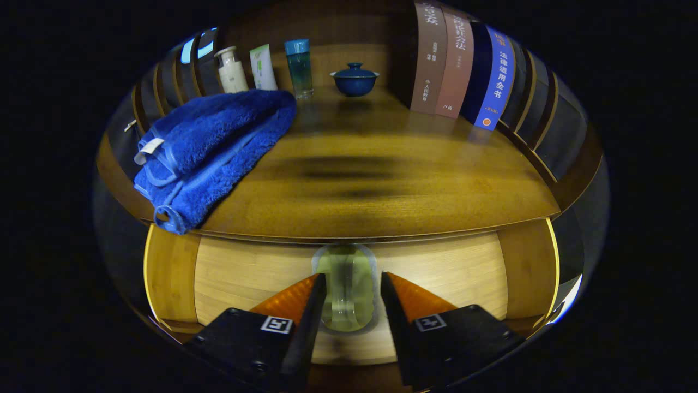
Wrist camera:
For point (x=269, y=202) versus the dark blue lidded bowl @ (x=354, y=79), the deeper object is the dark blue lidded bowl @ (x=354, y=79).
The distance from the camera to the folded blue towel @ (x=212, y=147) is 0.099 metres.
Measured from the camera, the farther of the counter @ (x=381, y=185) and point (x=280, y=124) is point (x=280, y=124).
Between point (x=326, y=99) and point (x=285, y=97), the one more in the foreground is point (x=285, y=97).
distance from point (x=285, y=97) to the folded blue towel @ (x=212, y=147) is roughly 0.096 metres
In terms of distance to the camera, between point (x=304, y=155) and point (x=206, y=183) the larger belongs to point (x=304, y=155).
